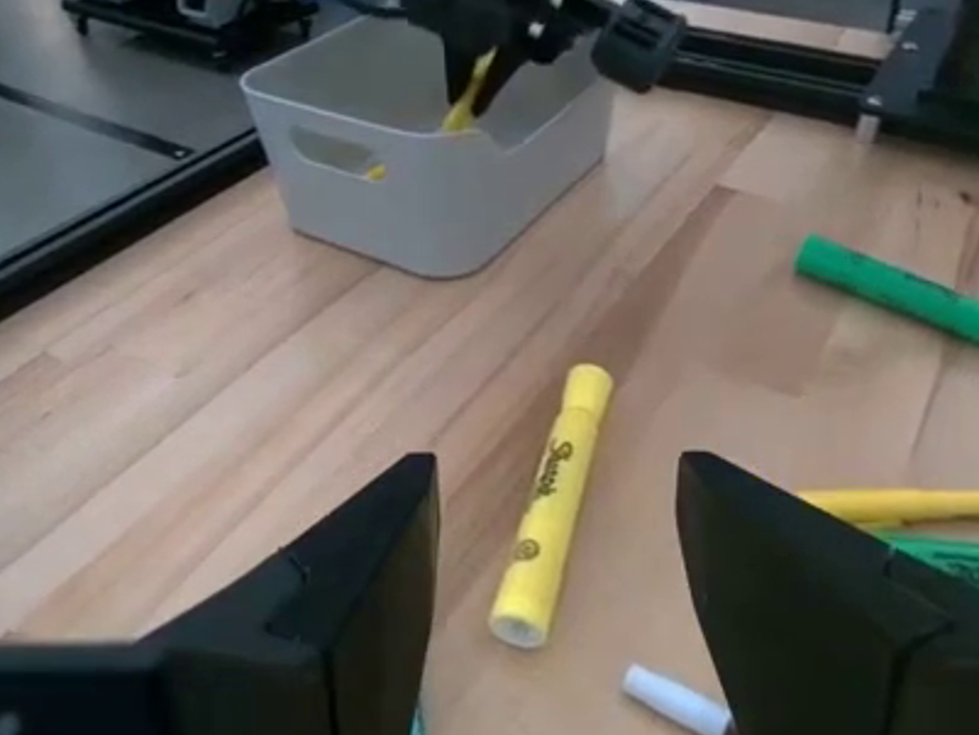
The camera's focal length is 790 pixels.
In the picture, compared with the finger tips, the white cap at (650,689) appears lower.
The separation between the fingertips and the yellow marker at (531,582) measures 14.6 centimetres.
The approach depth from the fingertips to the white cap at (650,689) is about 8.7 centimetres.
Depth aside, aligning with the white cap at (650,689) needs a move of 3.6 centimetres right and 11.5 centimetres down.
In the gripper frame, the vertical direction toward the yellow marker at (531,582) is down.
